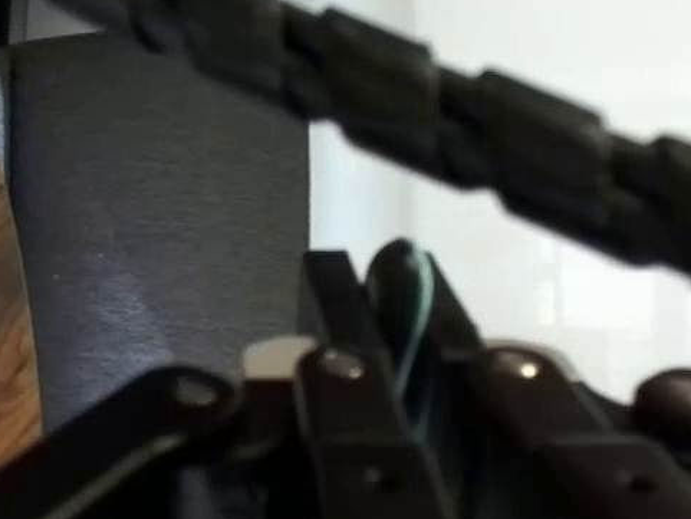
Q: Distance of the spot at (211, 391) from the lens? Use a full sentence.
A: From the viewpoint of this photo, the spot at (211, 391) is 0.12 m away.
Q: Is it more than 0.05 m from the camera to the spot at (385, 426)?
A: yes
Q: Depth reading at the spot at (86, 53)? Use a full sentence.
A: The spot at (86, 53) appears at a camera distance of 1.50 m.
